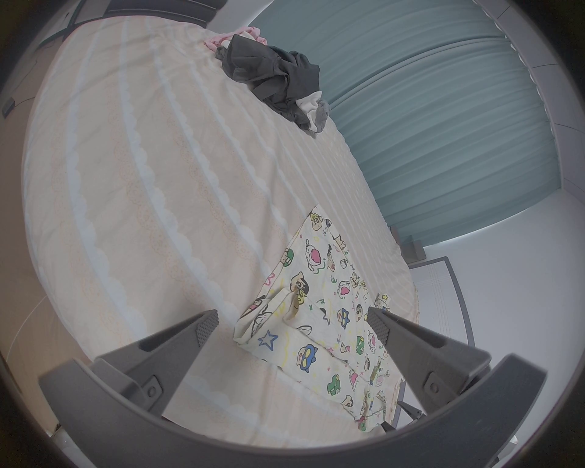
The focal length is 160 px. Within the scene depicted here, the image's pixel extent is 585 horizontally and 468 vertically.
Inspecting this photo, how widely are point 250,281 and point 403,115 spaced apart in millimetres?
1668

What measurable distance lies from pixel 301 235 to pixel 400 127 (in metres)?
1.510

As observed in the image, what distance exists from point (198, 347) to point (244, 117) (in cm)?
37.3

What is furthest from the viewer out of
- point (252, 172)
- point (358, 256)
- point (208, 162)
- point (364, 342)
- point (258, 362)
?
point (358, 256)

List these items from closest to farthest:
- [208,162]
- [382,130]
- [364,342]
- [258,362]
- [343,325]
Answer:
[258,362] < [208,162] < [343,325] < [364,342] < [382,130]

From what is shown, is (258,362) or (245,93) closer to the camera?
(258,362)

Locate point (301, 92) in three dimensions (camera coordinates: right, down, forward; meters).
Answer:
(0.027, -0.409, 0.362)

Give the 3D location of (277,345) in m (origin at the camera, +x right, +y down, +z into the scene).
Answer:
(-0.017, 0.128, 0.159)

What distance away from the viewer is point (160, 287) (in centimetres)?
11.3

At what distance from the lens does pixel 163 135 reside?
14.6cm

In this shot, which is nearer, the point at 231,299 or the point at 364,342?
the point at 231,299

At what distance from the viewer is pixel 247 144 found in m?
0.260

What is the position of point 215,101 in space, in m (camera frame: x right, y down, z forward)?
(-0.145, -0.254, 0.228)

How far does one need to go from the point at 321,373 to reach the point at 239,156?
1.248 ft

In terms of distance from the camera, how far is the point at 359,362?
302mm

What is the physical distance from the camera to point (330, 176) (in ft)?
1.733

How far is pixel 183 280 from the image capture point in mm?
131

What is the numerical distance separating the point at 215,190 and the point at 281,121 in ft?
1.139

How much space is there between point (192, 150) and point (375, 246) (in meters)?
0.767

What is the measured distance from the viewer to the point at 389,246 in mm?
959

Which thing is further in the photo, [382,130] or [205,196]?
[382,130]

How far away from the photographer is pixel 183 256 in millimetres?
138

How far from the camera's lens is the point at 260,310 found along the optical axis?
0.162 m
